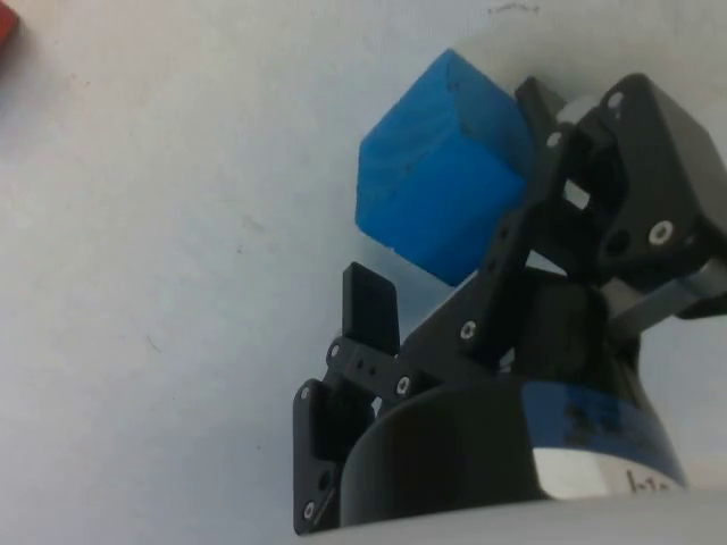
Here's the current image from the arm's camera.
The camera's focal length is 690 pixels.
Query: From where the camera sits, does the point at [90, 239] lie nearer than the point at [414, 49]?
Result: No
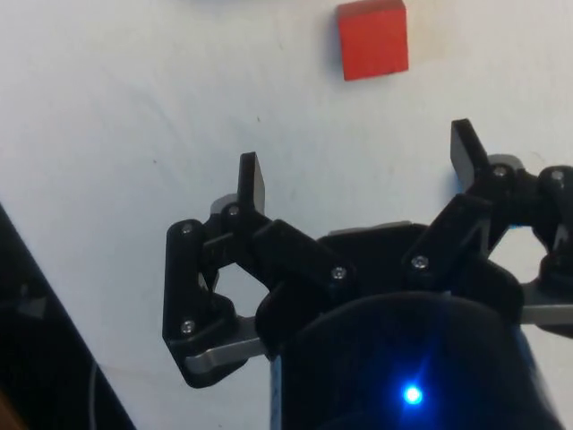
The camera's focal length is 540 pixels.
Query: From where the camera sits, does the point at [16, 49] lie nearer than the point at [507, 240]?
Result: Yes
